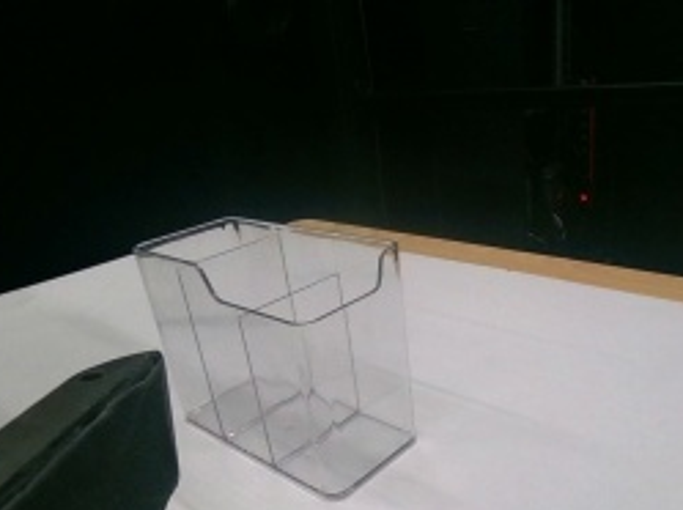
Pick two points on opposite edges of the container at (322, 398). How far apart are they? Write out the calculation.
Physical size ~ 13.2 cm
Opposite edges: (263, 222), (289, 476)
Size in the image = sqrt((289 - 263)**2 + (476 - 222)**2) = 255 px
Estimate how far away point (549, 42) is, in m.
1.987
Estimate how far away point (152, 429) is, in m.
0.080
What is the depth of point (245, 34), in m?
1.392
